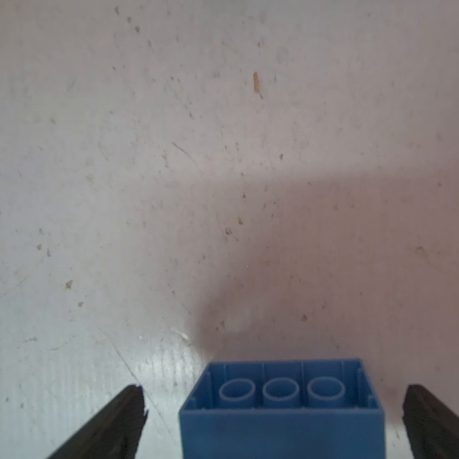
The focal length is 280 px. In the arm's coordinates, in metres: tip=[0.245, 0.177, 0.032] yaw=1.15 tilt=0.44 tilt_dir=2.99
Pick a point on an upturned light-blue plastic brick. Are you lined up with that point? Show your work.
Upturned light-blue plastic brick: at (283, 438)
Spot straight below the gripper: (268, 400)
Gap right in the picture: about 0.006 m
Gap up in the picture: about -0.007 m
Picture right, in the arm's axes = (cos(yaw), sin(yaw)) = (cos(1.15), sin(1.15)) = (0.408, 0.913)
Picture up, in the arm's axes = (-sin(yaw), cos(yaw)) = (-0.913, 0.408)
Move = gap right * picture right + gap up * picture up = 0.006 * (0.408, 0.913) + (-0.007) * (-0.913, 0.408) = (0.009, 0.003) m
New position = tip + move = (0.245, 0.177) + (0.009, 0.003) = (0.254, 0.180) m
Distance to move = sqrt(0.009^2 + 0.003^2) = 0.009 m
Lined up (within 0.02 m)? 0.009 < 0.02, so yes
